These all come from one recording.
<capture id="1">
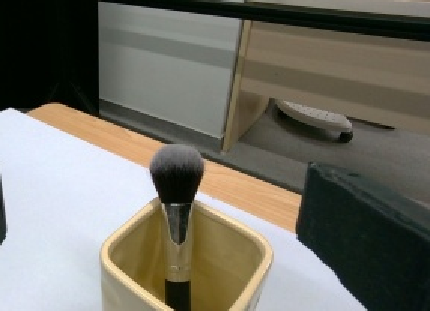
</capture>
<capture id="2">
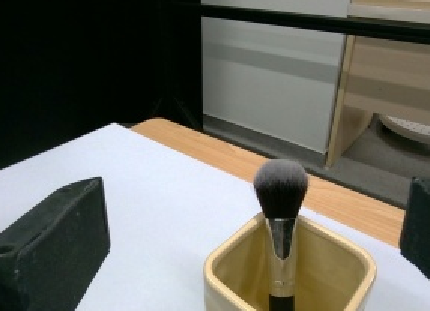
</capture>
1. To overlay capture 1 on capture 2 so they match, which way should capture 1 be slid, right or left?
Right
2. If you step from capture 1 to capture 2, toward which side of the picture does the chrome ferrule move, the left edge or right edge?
Right edge
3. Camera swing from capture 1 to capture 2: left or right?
Left
